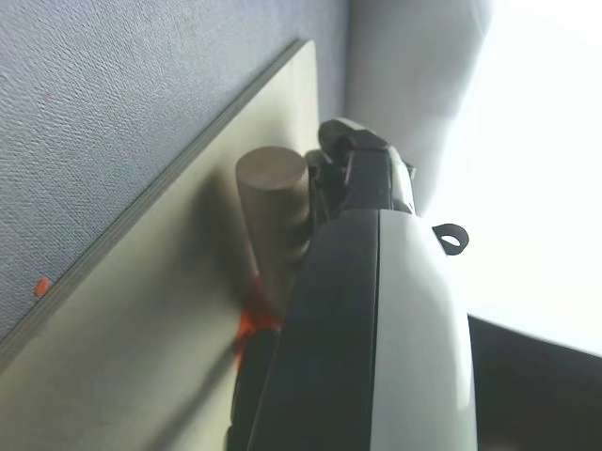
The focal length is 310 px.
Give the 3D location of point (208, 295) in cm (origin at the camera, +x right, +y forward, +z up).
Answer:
(-5.0, 12.9, -2.5)

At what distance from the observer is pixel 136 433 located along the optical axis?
10.5 cm

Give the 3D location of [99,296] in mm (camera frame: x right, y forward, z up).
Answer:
(-60, 79, -16)

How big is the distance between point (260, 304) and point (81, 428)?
0.09 m

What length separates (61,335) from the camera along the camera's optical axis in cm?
7.1

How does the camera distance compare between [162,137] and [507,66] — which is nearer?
[162,137]

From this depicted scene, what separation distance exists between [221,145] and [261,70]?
4.9 cm

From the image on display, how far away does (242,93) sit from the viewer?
0.13m

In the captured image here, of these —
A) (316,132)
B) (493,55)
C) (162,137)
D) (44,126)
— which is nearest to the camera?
(44,126)

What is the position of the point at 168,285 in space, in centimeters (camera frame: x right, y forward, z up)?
(-5.4, 10.4, -1.7)

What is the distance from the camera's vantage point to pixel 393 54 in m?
0.24

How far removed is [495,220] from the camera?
1.148ft

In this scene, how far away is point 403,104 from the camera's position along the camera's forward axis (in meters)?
0.27

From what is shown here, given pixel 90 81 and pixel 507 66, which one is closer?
pixel 90 81

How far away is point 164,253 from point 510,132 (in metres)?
0.29

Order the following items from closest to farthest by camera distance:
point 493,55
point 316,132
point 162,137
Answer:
point 162,137 < point 316,132 < point 493,55

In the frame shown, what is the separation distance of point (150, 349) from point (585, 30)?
12.61 inches

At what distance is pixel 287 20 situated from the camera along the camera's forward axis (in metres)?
0.15

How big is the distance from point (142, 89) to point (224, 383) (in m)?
0.15

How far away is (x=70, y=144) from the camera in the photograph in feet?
0.22

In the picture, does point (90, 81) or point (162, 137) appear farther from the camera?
point (162, 137)

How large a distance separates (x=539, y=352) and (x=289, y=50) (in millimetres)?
593

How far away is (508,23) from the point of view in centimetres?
21.0
